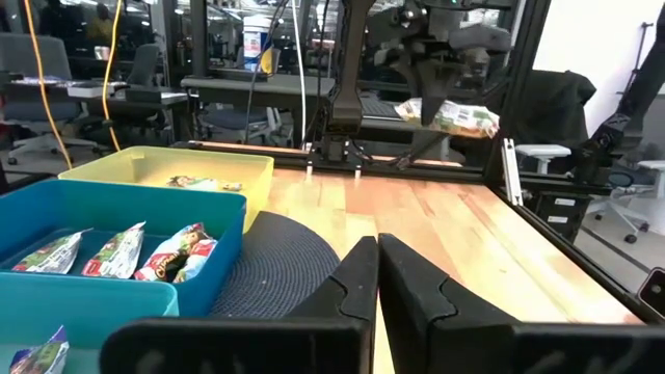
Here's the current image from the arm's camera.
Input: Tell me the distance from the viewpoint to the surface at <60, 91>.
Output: Roughly 192.4 cm.
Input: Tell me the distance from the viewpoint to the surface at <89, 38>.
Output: Roughly 339.0 cm.
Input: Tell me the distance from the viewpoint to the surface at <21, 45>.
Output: Roughly 289.6 cm.
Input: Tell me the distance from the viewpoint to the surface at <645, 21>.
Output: Roughly 286.7 cm.
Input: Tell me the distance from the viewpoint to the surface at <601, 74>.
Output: Roughly 300.2 cm.
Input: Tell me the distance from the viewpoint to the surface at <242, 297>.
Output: Roughly 34.6 cm.
